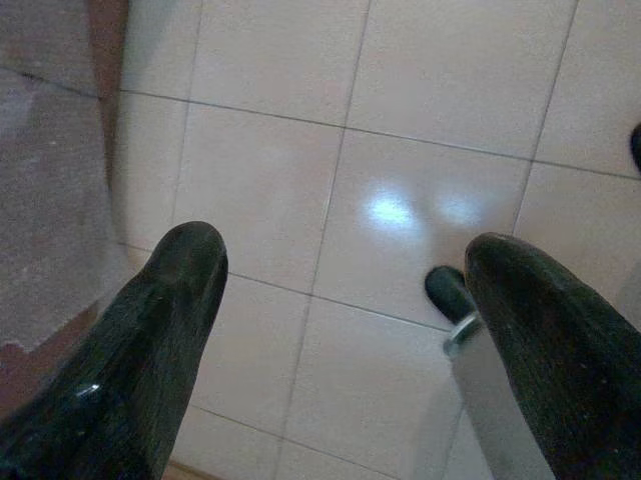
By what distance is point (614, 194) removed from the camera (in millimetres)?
590

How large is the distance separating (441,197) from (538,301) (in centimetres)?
58.4

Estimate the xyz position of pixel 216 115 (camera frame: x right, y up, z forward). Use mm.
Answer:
(-182, 215, 694)

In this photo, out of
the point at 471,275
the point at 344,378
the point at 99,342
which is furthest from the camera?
the point at 344,378

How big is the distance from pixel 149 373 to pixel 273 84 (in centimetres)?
66.7

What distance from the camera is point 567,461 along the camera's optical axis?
68 millimetres

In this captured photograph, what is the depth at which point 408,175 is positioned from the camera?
642mm

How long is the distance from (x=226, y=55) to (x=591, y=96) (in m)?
0.569

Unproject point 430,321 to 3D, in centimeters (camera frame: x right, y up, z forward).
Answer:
(17.5, -13.3, 66.0)

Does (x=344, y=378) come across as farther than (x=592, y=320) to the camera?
Yes

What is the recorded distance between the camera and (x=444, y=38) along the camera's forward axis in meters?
0.608

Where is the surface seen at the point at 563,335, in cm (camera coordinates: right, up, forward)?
(4.1, -1.6, 6.8)

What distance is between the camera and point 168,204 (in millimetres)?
729

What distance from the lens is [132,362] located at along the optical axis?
0.061 meters

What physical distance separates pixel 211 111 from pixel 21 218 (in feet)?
1.073

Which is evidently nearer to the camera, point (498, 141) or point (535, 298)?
point (535, 298)

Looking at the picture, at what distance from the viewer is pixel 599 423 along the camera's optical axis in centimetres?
6.0

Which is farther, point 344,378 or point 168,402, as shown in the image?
point 344,378

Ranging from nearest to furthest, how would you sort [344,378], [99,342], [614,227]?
[99,342] < [614,227] < [344,378]

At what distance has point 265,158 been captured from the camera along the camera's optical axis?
2.247 ft

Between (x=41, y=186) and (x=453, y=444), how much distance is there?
740 mm

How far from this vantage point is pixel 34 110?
0.536m

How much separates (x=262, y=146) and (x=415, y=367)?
45.0 cm
